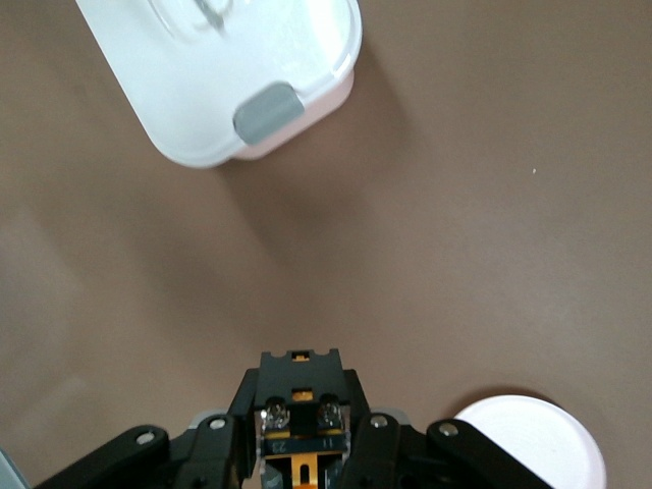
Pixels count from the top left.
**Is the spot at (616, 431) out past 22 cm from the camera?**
Yes.

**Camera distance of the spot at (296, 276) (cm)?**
52.9 cm from the camera.

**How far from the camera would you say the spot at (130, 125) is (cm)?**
I'd estimate 56.8 cm.

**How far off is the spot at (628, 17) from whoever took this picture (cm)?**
It's about 43.3 cm away.

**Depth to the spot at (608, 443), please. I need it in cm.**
That's 46.2 cm.

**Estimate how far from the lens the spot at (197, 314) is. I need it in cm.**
Depth: 56.3 cm.

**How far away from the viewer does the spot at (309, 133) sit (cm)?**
Somewhere near 51.4 cm.

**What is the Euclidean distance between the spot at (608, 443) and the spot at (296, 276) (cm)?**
About 42.6 cm.

